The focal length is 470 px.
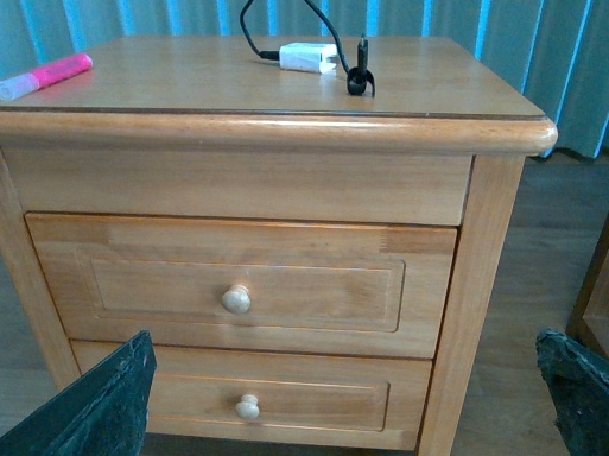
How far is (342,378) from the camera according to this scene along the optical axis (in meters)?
0.48

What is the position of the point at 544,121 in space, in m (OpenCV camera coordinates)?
(0.165, -0.073, 0.327)

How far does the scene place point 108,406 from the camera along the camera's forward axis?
0.08 m

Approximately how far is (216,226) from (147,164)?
0.07 metres

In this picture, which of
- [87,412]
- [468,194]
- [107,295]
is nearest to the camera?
[87,412]

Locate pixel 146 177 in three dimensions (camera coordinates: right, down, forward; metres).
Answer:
(-0.126, -0.040, 0.377)

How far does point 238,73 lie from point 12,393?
64.1cm

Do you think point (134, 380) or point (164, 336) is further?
point (164, 336)

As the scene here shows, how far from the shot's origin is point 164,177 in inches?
14.78

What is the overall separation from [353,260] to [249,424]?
0.846 ft

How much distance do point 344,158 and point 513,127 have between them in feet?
0.39

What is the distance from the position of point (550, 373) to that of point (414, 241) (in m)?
0.29

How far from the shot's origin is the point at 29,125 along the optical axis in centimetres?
35.0

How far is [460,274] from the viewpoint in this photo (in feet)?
1.31

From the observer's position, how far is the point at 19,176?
38.7cm

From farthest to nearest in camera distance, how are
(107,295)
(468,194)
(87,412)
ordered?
(107,295) → (468,194) → (87,412)

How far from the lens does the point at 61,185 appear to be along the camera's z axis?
388mm

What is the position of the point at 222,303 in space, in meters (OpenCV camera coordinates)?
(-0.076, 0.070, 0.438)

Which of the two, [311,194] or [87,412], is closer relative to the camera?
[87,412]

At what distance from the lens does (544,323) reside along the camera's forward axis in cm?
87.1

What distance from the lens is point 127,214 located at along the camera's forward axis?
402 mm

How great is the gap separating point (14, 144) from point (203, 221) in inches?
6.22
